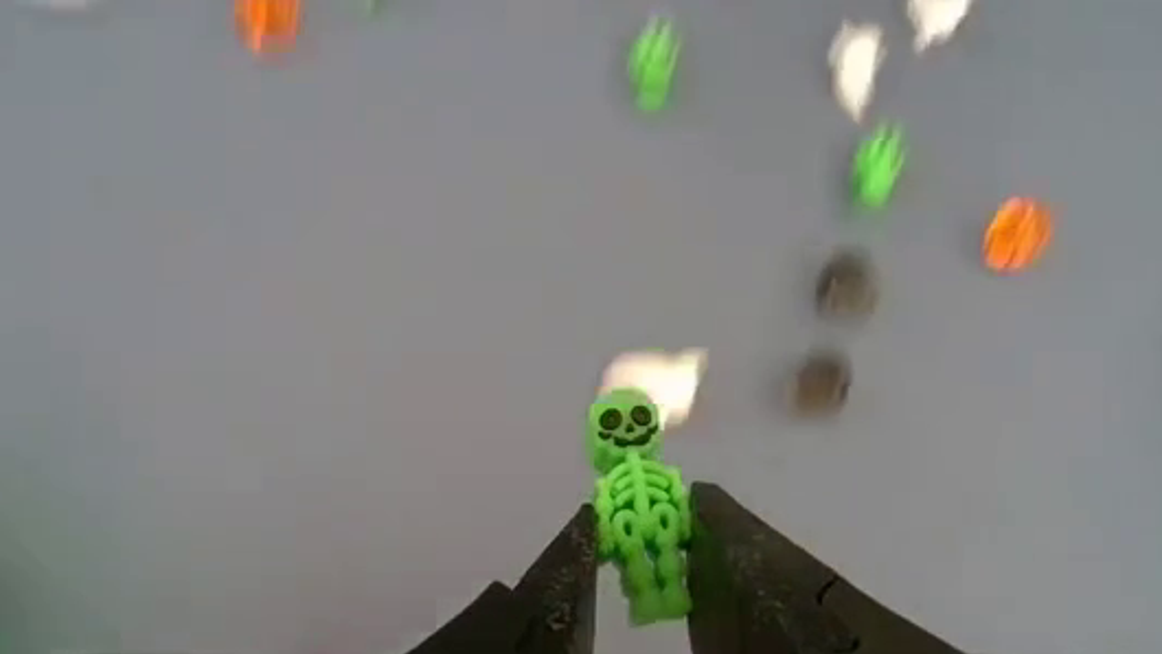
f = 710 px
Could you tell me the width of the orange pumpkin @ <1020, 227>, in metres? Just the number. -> 0.025
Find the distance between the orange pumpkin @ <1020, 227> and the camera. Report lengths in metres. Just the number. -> 0.289
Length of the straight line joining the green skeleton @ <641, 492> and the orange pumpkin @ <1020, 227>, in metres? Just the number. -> 0.272
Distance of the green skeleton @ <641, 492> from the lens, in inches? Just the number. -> 4.1
